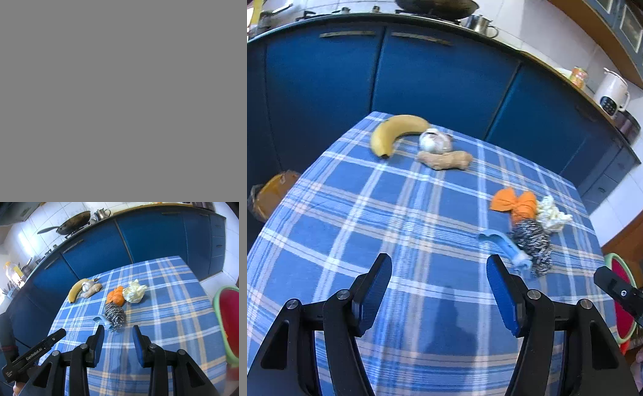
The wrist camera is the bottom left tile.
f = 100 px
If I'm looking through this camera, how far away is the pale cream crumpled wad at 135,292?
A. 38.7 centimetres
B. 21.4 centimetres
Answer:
B
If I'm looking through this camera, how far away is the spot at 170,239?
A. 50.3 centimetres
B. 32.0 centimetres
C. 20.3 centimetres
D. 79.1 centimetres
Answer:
A
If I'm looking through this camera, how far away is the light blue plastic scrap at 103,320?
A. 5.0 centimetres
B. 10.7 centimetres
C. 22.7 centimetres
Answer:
C
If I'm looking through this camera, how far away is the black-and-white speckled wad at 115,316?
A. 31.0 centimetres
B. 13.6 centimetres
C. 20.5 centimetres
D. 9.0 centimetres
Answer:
C
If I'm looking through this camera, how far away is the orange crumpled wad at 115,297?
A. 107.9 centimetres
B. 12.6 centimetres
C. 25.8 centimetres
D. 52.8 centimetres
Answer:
C
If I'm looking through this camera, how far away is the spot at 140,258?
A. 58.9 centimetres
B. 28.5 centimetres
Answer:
A
